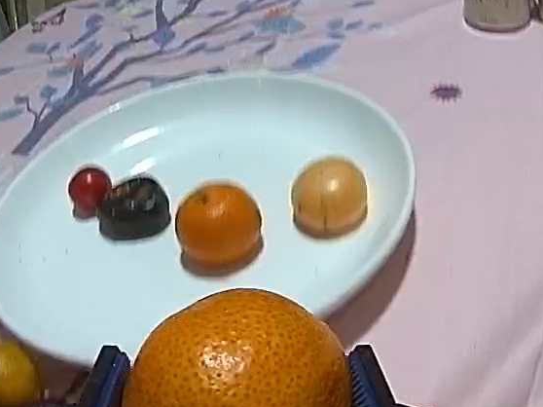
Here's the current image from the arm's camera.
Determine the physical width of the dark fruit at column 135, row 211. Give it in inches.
1.8 in
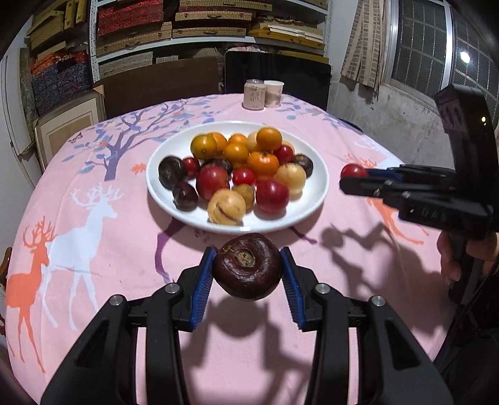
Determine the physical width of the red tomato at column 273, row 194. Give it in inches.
1.5 in
